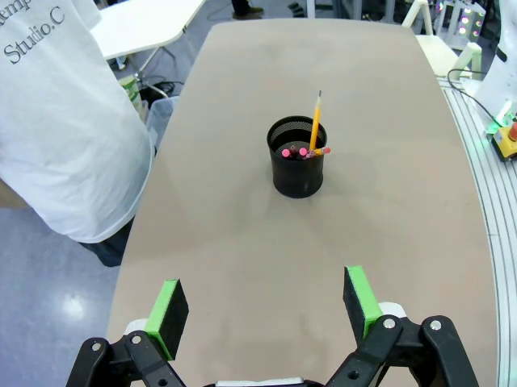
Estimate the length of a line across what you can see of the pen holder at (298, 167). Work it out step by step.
True span ~ 12.5 cm
Edge pixels: (290, 116), (302, 197)
Span in pixels = sqrt((302 - 290)**2 + (197 - 116)**2) = 82 px
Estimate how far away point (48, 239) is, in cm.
163.6
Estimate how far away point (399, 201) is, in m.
0.433
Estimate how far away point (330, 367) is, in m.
0.331
